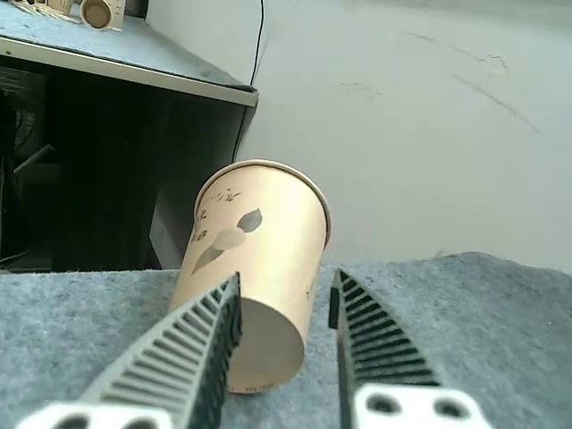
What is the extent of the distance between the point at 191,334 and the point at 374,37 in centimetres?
47.8

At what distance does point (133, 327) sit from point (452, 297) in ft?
0.659

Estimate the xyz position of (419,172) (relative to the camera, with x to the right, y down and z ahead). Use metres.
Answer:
(0.151, -0.041, 0.434)

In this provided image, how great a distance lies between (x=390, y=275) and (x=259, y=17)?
22.36 inches

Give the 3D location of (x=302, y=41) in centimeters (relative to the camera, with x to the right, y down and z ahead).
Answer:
(3.6, -24.6, 59.5)

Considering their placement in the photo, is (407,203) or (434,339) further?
(407,203)

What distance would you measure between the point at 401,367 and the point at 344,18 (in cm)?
52.8

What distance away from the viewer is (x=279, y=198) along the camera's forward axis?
168 millimetres

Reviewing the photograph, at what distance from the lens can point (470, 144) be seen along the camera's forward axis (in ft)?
1.283

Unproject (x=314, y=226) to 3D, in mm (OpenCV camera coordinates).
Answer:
(15, 7, 172)

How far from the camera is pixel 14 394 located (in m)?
0.123

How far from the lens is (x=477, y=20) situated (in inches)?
15.37

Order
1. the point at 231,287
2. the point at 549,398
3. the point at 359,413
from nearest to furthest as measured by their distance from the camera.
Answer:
the point at 359,413 < the point at 231,287 < the point at 549,398

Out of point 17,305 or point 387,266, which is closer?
point 17,305

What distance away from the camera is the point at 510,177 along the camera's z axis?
36.1 cm

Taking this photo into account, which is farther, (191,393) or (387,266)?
(387,266)

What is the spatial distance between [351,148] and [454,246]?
0.178 meters

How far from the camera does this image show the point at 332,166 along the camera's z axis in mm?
539

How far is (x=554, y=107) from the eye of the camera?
0.336 meters

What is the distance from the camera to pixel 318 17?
0.569 meters

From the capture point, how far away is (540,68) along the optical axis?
346 mm

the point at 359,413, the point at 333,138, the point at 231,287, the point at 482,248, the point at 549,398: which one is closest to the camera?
the point at 359,413

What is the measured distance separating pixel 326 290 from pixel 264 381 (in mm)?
89
